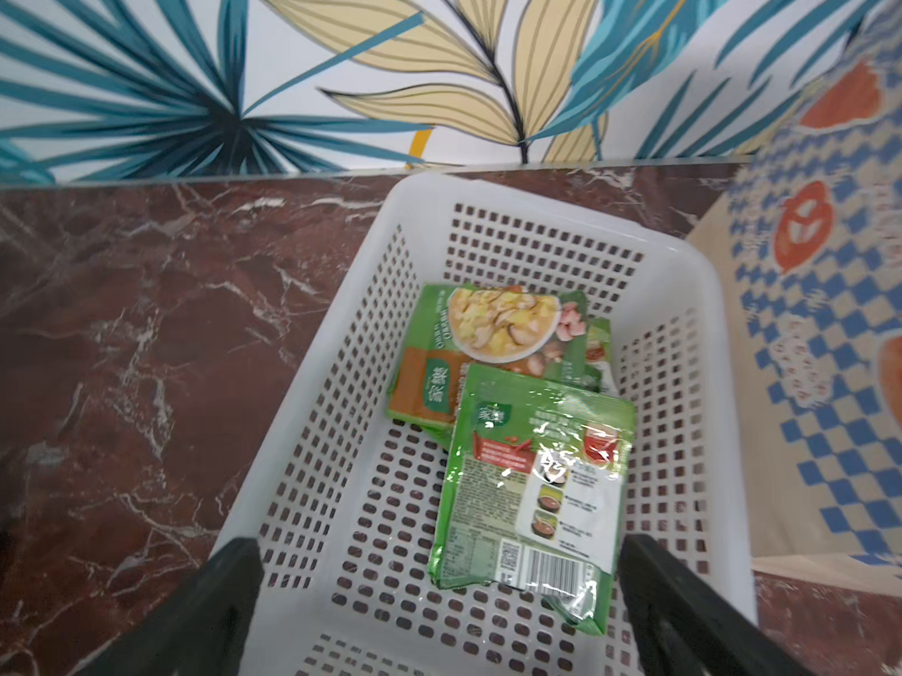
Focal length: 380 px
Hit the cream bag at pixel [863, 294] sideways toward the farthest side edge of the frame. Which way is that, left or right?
Left
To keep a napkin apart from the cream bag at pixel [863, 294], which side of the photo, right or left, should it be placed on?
Left
